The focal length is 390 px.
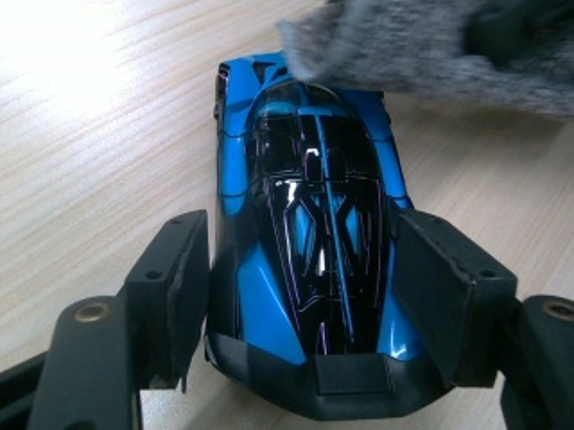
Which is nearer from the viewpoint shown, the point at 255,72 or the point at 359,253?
the point at 359,253

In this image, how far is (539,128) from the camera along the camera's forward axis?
0.20 metres

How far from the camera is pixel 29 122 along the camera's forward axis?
15.6 cm

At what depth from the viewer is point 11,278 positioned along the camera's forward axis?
121 millimetres

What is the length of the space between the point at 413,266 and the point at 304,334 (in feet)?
0.10

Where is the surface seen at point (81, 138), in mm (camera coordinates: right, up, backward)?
(-85, 31, -155)

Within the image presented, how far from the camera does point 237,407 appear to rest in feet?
0.36

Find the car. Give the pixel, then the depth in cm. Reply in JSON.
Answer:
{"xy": [307, 242], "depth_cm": 11.0}

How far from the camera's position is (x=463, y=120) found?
191 mm

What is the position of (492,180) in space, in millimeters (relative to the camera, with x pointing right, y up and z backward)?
(88, 15, -172)

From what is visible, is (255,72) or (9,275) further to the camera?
(255,72)

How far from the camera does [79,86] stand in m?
0.17

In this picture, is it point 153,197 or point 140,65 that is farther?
point 140,65

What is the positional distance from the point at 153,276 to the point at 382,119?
111 mm

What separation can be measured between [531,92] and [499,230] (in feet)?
0.17

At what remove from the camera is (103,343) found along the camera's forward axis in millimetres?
53

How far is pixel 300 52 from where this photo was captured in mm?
127

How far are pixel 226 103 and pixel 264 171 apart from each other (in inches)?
1.50
